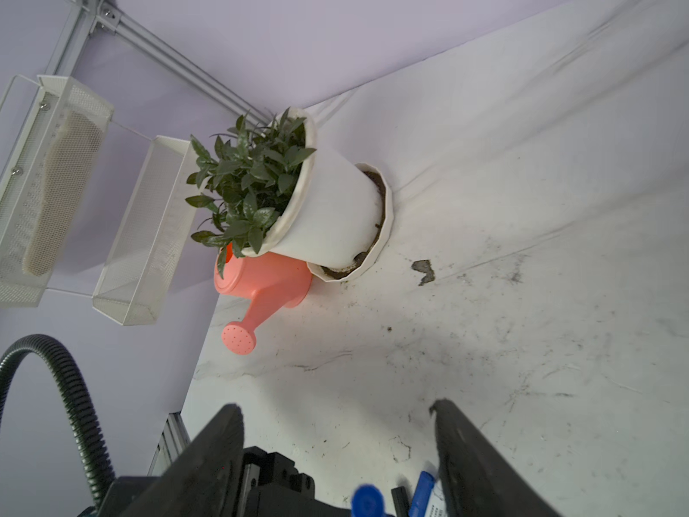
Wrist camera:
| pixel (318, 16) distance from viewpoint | 395 mm |
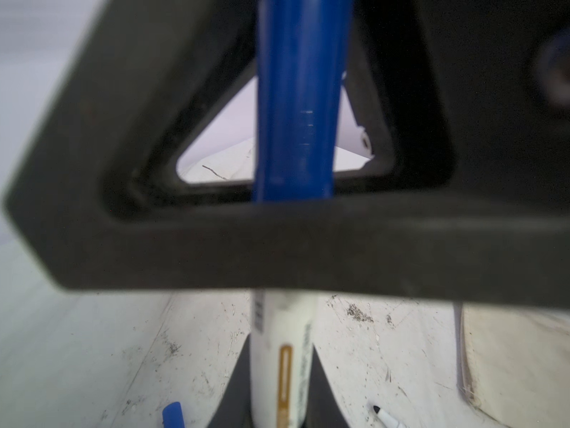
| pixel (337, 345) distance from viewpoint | 236 mm |
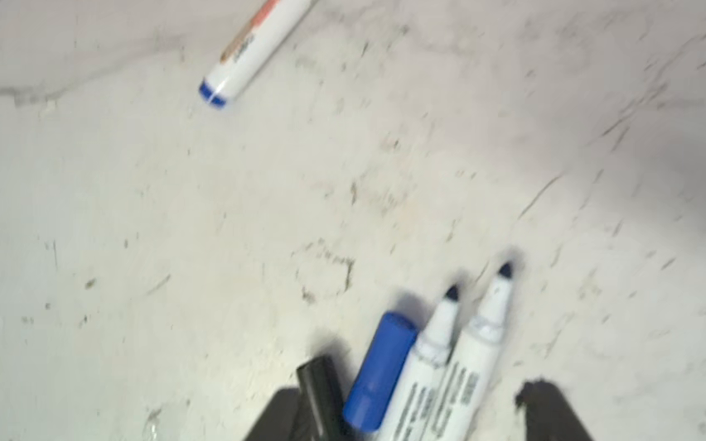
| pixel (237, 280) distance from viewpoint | 231 mm |
